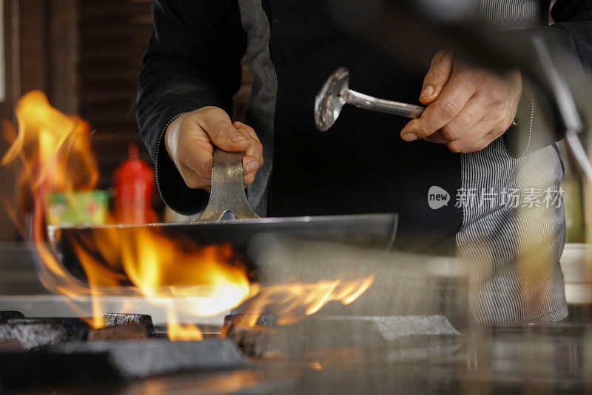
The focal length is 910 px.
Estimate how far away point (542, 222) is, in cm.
92.8
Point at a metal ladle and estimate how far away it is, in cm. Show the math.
Location: (351, 97)
Edge pixels: (316, 97), (517, 124)
Span in the image = √((517 - 316)² + (124 - 97)²) = 203 px
Real span ≈ 16.0 cm
Distance = focal length · real span / span in the image = 910 · 16.0 / 203 = 71.7 cm
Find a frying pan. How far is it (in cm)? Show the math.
Location: (237, 226)
Edge pixels: (48, 229), (394, 217)
Span in the image = √((394 - 48)² + (229 - 217)²) = 346 px
Real span ≈ 27.1 cm
Distance = focal length · real span / span in the image = 910 · 27.1 / 346 = 71.3 cm
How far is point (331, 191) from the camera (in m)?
0.965
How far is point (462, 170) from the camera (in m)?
0.916
